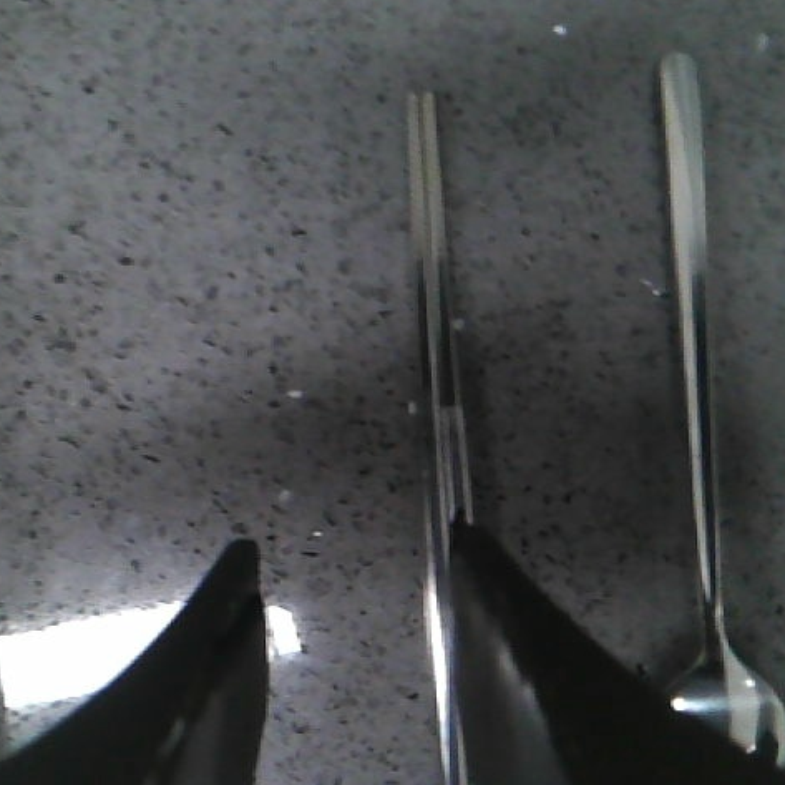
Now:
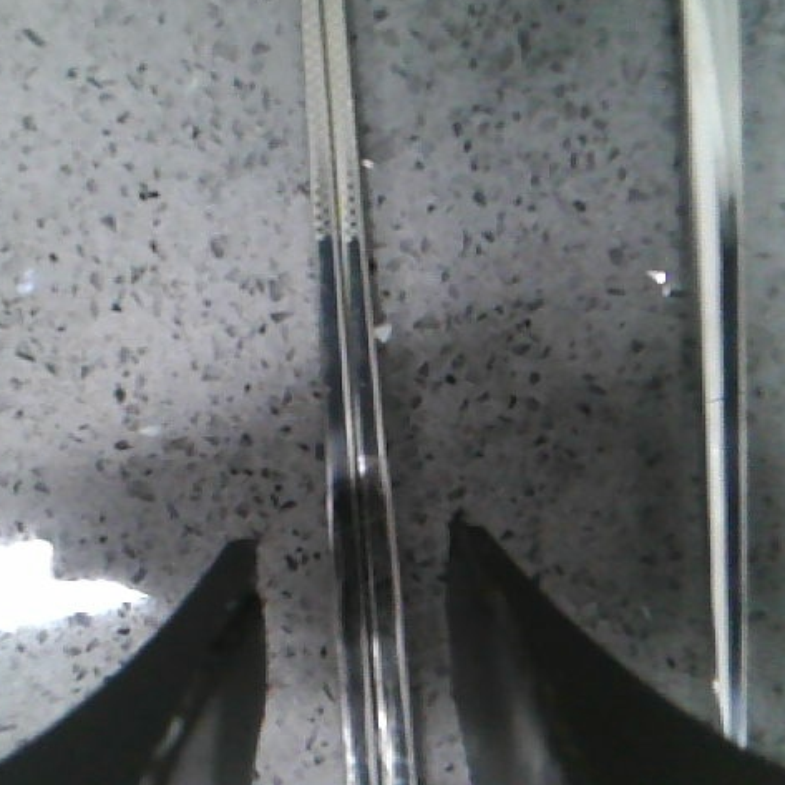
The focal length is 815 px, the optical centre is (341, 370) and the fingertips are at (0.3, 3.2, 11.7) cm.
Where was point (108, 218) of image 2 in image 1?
[270, 248]
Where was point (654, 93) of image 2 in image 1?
[644, 161]
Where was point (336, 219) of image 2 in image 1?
[426, 246]
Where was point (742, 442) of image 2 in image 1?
[711, 397]
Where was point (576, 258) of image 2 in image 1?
[593, 271]
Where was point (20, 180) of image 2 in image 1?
[211, 223]
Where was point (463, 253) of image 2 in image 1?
[514, 268]
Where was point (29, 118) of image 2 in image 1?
[219, 182]
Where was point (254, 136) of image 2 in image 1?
[371, 192]
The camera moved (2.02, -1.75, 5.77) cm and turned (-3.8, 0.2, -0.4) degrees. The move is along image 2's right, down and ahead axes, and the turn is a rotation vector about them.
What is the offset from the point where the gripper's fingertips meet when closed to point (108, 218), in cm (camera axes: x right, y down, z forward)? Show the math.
Match in image 1: (270, 248)
Lens distortion: small
Corrected for the turn = (270, 248) rotated by (3.8, -0.2, 0.4) degrees = (267, 192)
Parallax in x = 267 − 108 = 159 px
Pixels from centre = 267 − 341 = -74 px
Depth = (focal length × move right − pixels from centre × move ahead) ÷ parallax = (815 × 2.02 − (-74) × 5.77) ÷ 159 = (1646.3 − (-426.98)) ÷ 159 = 2073.28 ÷ 159 = 13.0 cm
Right of the camera = (x − centre x) × depth ÷ focal length = (108 − 341) × 13.0 ÷ 815 = -3.7 cm
Down from the camera = (y − centre y) × depth ÷ focal length = (218 − 370) × 13.0 ÷ 815 = -2.4 cm
Offset = (right, down, depth) − fingertips = (-3.7, -2.4, 13.0) − (0.3, 3.2, 11.7) = (-4.0, -5.6, 1.3) cm
Is that point where the fingertips would close? no
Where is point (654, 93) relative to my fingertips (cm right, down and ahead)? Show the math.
Match in image 1: (644, 161)
Lens distortion: small, but the shift is too small to rely on once the turn is undone
Depth ≈ 13.3 cm
Right of the camera = (x − centre x) × depth ÷ focal length = (654 − 341) × 13.3 ÷ 815 = 5.1 cm
Down from the camera = (y − centre y) × depth ÷ focal length = (93 − 370) × 13.3 ÷ 815 = -4.5 cm
Offset = (right, down, depth) − fingertips = (5.1, -4.5, 13.3) − (0.3, 3.2, 11.7) = (4.8, -7.7, 1.6) cm
Is that point where the fingertips would close? no
